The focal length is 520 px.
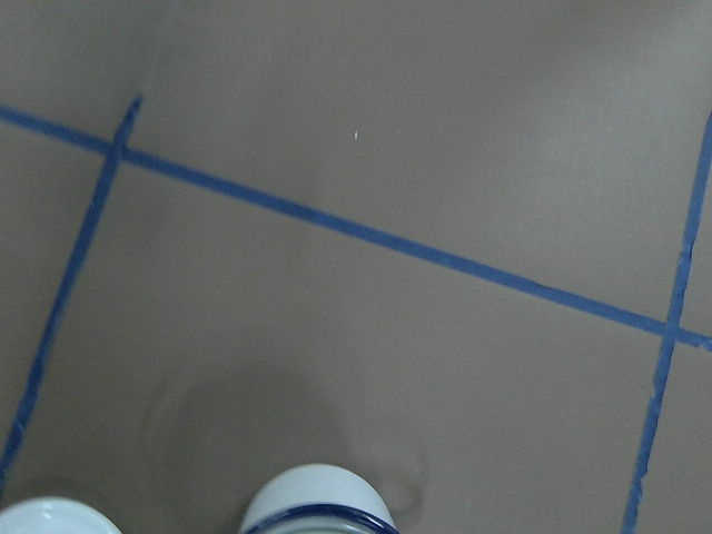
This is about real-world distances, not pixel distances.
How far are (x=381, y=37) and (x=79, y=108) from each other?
20.0cm

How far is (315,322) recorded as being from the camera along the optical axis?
327mm

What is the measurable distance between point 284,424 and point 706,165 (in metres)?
0.332

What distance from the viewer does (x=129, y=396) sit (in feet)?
1.043

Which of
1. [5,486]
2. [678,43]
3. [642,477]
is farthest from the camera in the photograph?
[678,43]

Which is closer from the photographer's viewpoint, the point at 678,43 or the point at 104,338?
the point at 104,338

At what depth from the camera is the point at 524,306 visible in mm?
336

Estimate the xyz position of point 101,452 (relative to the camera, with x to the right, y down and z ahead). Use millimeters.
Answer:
(-155, 112, 315)

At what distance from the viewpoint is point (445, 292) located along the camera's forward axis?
33.3cm

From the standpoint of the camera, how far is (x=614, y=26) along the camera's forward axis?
35.4 centimetres

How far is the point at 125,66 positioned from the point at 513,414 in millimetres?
335

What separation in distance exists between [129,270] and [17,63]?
0.499 ft

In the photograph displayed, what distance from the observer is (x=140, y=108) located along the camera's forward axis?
330 millimetres

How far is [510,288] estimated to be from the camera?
336 mm

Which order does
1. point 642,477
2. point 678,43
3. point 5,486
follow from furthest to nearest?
point 678,43, point 642,477, point 5,486

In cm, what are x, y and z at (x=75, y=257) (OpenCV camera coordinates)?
(-17.5, -0.7, 32.2)

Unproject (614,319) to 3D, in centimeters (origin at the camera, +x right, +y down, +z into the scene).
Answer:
(17.0, 3.3, 33.9)

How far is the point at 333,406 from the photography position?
1.064 feet

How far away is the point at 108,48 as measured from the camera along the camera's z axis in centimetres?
33.2

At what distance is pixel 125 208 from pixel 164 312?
7.0 cm

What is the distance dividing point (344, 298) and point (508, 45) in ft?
0.670

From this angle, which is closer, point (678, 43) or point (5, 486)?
point (5, 486)

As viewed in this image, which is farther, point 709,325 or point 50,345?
point 709,325
